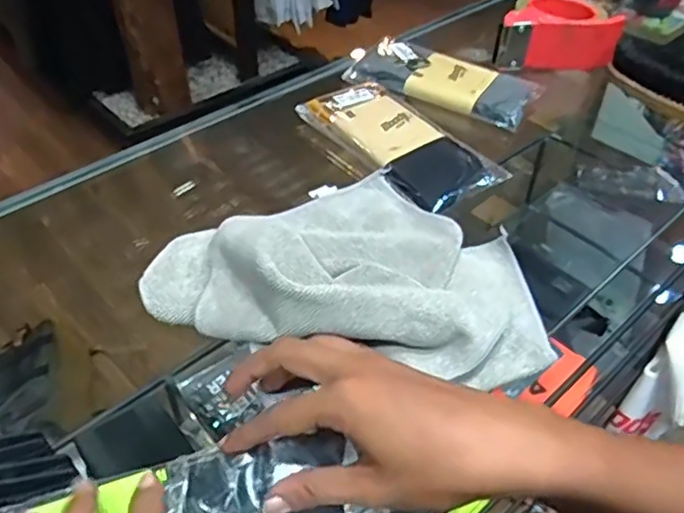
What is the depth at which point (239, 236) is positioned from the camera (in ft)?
1.39

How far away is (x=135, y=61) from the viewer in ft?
7.62

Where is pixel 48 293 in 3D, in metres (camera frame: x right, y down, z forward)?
(-0.915, 0.115, 1.962)

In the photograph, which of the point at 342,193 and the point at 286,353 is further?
the point at 342,193

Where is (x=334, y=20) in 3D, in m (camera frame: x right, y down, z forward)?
(-0.033, -1.018, 2.717)

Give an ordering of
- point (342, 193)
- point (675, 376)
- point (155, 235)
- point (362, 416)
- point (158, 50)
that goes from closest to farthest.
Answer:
1. point (362, 416)
2. point (342, 193)
3. point (675, 376)
4. point (155, 235)
5. point (158, 50)

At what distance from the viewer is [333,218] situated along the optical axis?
529 mm

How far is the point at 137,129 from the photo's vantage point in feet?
8.16

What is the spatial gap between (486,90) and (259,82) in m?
2.22

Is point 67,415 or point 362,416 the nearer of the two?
point 362,416

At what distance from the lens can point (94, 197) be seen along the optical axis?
221.1cm

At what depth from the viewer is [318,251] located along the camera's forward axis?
1.606ft

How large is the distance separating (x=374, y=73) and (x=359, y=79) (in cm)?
1.8

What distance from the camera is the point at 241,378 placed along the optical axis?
0.37m

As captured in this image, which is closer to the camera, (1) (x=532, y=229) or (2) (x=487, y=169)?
(2) (x=487, y=169)

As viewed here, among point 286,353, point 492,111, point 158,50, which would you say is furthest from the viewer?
point 158,50

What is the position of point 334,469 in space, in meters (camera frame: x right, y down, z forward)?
(-0.004, 0.111, 0.329)

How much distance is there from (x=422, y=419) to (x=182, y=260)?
23.9 centimetres

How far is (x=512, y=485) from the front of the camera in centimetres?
30.4

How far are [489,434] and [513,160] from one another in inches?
42.84

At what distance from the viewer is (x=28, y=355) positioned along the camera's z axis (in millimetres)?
1582

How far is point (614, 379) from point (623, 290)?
8.39 inches

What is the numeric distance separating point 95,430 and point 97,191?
1.74 meters
